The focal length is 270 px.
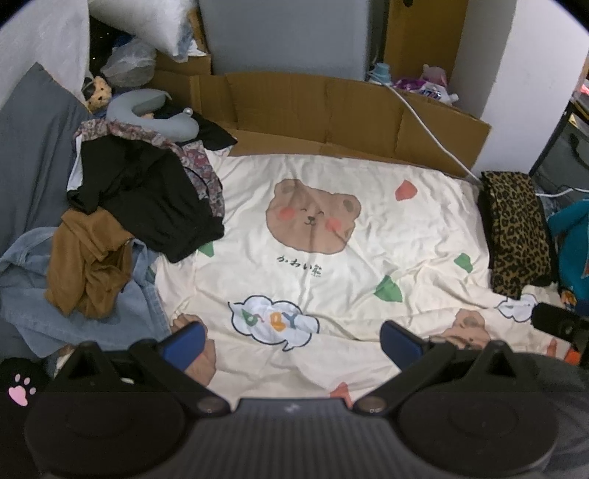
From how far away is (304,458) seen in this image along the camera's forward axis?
42 millimetres

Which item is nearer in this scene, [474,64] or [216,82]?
[474,64]

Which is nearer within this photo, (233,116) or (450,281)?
(450,281)

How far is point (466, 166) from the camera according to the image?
0.62m

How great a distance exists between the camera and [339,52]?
55.1 cm

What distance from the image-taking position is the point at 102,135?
51.6cm

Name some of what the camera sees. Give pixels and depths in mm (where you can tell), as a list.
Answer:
- folded leopard-print garment [515,231]: 493 mm
- cream bear-print sheet [368,258]: 564 mm
- black garment [147,199]: 568 mm
- grey neck pillow [153,106]: 686 mm
- white cable [422,123]

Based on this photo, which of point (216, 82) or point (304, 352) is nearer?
point (304, 352)

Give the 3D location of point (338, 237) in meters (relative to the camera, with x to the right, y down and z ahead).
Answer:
(0.097, -0.047, 0.591)

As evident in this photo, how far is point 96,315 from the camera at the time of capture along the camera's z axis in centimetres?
47.8

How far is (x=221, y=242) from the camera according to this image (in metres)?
0.60

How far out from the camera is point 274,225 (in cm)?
61.3

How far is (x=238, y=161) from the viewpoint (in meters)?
0.72

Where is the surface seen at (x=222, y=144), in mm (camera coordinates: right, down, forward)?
(-217, -347, 761)

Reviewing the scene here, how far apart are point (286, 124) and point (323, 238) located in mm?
408

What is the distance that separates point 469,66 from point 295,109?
555mm

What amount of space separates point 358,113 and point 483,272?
1.679 ft

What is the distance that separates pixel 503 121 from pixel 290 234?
0.63 m
